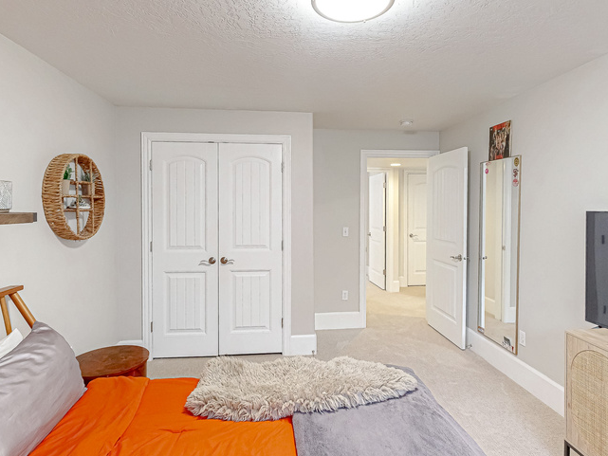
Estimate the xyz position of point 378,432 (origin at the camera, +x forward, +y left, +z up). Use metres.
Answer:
(1.59, -0.30, -0.81)

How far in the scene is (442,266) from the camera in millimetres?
4380

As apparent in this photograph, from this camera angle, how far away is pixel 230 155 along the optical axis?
12.4 ft

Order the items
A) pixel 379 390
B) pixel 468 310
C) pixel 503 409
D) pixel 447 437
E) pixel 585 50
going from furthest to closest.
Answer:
pixel 468 310 → pixel 503 409 → pixel 585 50 → pixel 379 390 → pixel 447 437

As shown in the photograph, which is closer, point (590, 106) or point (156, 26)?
point (156, 26)

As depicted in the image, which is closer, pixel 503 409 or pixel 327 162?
pixel 503 409

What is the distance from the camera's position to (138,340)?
152 inches

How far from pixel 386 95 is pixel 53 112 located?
2.45 metres

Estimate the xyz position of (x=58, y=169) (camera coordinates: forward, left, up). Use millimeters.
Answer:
(2630, 1621, 396)

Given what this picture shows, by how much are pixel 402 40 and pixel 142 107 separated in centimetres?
259

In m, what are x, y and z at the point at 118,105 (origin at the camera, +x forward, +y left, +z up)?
(3.66, 1.72, 1.15)

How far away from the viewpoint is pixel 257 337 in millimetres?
3931

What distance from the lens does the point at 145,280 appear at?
150 inches

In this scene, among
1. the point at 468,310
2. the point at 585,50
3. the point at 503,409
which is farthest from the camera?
the point at 468,310

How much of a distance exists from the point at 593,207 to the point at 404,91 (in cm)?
155

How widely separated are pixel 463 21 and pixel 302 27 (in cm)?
81

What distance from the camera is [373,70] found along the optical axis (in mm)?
2608

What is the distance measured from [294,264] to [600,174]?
257 cm

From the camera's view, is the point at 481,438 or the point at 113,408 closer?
the point at 113,408

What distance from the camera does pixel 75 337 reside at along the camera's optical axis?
298 cm

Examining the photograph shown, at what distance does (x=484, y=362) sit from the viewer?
3.72 metres

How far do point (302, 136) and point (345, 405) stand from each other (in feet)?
8.72

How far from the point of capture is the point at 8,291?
2.10 m
